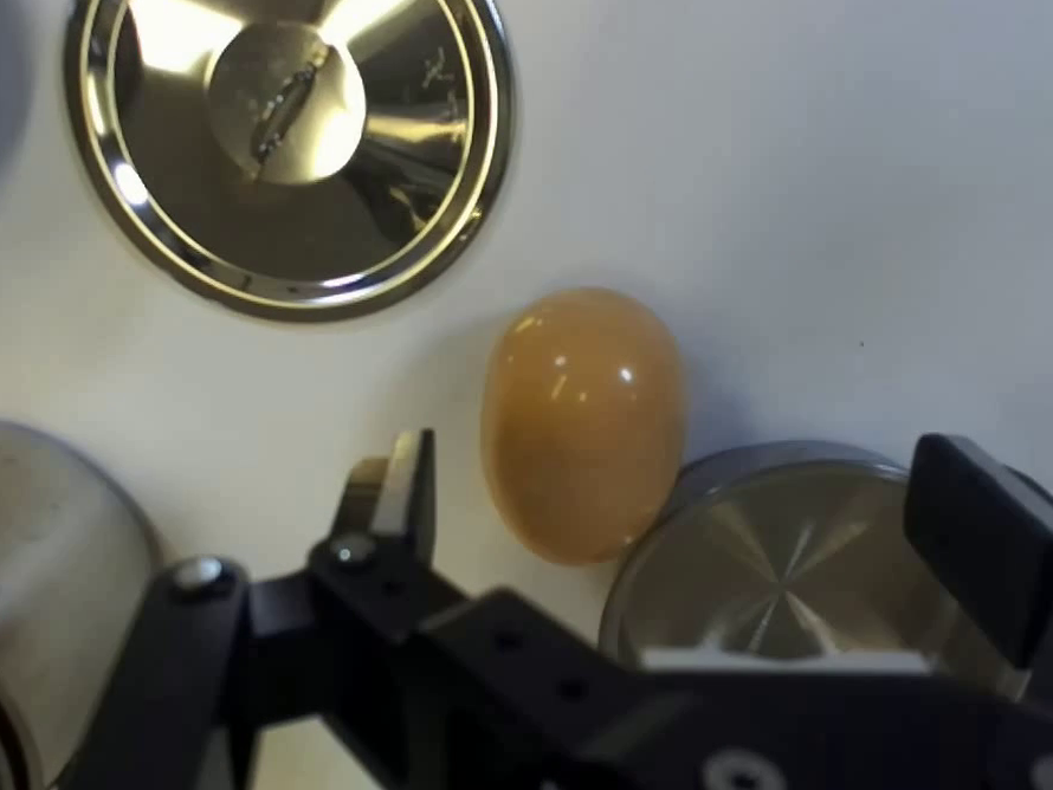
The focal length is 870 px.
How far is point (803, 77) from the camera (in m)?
0.185
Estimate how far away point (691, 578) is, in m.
0.205
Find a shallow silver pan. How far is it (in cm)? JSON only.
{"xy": [787, 565], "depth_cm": 20.3}
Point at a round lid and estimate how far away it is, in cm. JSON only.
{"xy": [291, 116], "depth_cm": 19.4}
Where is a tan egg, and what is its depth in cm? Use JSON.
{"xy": [583, 423], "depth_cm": 17.3}
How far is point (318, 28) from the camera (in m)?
0.187
